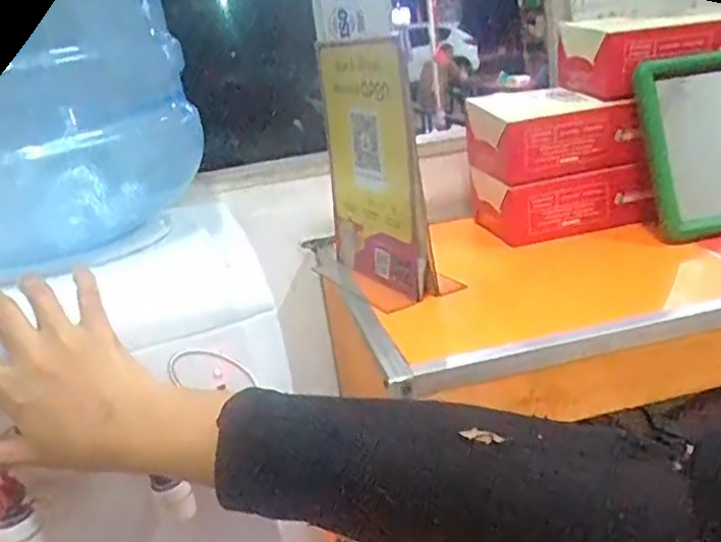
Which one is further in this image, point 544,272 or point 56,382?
point 544,272

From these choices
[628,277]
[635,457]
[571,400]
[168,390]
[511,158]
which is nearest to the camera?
[635,457]

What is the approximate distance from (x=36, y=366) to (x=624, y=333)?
0.37 metres

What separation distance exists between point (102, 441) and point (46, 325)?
0.08m

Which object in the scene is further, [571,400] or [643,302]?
[643,302]

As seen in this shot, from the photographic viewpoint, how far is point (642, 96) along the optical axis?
568 mm

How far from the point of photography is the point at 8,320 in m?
0.41

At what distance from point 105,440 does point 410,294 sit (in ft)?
0.88

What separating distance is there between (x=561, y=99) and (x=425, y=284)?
0.729 ft

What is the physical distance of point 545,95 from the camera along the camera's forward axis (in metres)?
0.62

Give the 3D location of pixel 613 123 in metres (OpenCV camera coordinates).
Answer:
(0.227, -0.132, 0.598)

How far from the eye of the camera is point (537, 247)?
641mm

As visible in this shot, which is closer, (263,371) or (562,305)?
(263,371)

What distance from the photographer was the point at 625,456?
27.1cm

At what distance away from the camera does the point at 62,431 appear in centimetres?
39.2

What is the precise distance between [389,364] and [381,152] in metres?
0.17

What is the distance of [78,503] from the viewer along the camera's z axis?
0.49 metres

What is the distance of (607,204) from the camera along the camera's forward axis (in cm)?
63.9

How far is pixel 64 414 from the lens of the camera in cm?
39.1

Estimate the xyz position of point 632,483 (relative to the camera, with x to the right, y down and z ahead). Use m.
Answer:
(0.111, 0.086, 0.271)

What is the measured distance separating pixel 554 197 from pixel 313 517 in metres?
0.40

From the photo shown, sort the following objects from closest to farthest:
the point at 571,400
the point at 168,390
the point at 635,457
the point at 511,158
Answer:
the point at 635,457 < the point at 168,390 < the point at 571,400 < the point at 511,158

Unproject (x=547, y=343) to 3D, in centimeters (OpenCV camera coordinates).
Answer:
(12.3, 4.8, 44.0)
